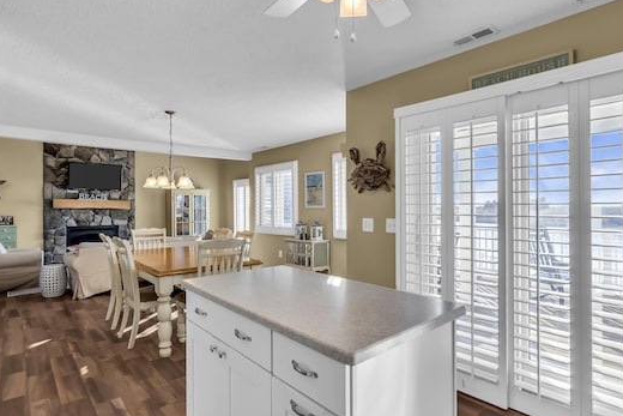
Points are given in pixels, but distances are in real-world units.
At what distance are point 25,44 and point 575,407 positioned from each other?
4149 millimetres

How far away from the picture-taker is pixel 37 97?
3.85m

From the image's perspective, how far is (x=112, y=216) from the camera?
7749mm

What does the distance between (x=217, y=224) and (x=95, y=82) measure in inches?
239

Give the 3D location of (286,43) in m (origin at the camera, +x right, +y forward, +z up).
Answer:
(-0.17, 2.54, 1.15)

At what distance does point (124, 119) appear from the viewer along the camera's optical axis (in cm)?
469

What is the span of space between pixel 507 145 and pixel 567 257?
73 cm

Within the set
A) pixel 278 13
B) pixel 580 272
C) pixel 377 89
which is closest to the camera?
pixel 278 13

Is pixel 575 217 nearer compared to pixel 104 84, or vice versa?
pixel 575 217

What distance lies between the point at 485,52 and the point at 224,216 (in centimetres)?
762

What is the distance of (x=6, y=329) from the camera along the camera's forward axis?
149 inches

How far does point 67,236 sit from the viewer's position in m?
7.27

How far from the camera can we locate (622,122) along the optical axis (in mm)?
1800

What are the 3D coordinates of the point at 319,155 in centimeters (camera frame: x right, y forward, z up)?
(13, 613, 89)

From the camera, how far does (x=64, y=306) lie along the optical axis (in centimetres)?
465

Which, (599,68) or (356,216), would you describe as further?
(356,216)

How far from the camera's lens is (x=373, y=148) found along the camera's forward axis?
313 centimetres

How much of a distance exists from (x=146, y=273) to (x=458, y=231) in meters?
2.66

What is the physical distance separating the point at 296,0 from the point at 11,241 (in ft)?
24.8

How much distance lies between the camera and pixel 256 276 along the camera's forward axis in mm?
2096

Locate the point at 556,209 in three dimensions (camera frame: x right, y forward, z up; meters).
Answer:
(1.39, 2.04, -0.01)

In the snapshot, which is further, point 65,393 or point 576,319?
point 65,393

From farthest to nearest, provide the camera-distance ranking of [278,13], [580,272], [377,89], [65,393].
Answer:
[377,89] → [65,393] → [580,272] → [278,13]
